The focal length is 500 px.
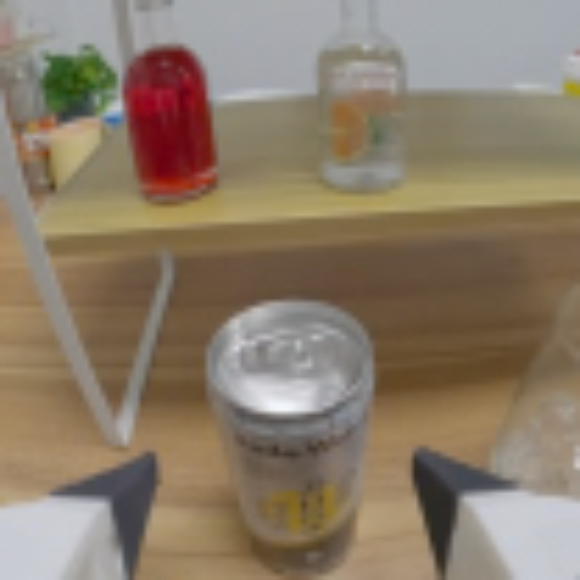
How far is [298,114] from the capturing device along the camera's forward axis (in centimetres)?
32.0

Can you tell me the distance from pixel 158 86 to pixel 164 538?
9.12 inches

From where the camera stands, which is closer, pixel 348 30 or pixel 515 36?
pixel 348 30

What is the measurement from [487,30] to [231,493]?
2.096m

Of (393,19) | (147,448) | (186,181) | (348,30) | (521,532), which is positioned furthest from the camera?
(393,19)

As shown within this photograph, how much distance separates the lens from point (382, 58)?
0.178 m

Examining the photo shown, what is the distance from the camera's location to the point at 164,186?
0.686ft

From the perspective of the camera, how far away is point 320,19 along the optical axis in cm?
172.1

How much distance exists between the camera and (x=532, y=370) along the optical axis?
184mm

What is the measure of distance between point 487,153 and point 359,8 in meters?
0.115

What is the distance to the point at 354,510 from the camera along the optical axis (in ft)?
0.618

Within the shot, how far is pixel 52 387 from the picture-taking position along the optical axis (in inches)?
13.14

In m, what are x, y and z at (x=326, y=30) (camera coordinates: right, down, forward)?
(0.153, -1.028, 1.748)

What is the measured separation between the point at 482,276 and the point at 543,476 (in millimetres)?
265

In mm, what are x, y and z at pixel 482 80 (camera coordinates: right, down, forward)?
(856, -890, 1877)

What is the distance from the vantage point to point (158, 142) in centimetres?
19.6

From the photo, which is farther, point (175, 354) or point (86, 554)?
point (175, 354)

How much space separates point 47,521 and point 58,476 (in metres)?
0.218

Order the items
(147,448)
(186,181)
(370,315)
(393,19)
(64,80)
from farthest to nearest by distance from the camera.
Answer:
(393,19)
(64,80)
(370,315)
(147,448)
(186,181)

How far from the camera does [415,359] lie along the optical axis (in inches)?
13.58

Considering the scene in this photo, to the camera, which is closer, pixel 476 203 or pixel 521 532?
pixel 521 532

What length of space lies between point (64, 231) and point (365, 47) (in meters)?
0.152

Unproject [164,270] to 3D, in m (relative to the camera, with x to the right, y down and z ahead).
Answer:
(-0.116, -0.016, 0.441)
